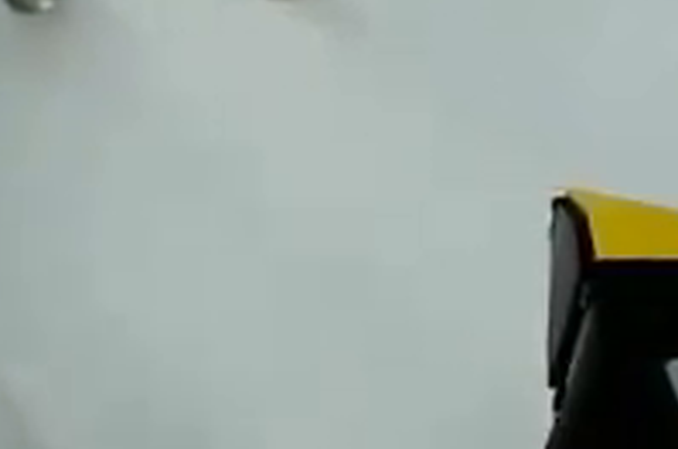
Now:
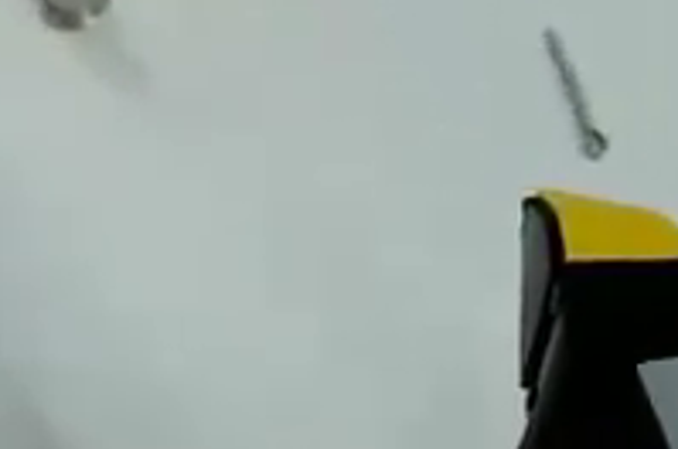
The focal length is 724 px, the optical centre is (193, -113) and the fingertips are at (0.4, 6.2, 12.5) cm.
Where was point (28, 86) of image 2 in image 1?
[244, 49]
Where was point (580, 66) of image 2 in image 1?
out of view
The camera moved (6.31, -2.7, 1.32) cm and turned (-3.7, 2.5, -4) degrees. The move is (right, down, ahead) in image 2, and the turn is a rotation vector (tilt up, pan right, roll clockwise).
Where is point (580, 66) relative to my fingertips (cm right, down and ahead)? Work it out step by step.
In image 1: out of view, so can't triangulate
Estimated depth ≈ 21.3 cm
Right of the camera ≈ 13.0 cm
Down from the camera ≈ 6.0 cm
Offset = (right, down, depth) - fingertips = (13.0, 6.0, 21.3) - (0.4, 6.2, 12.5) = (12.6, -0.2, 8.8) cm
If I closed now, would that point be between the fingertips? no
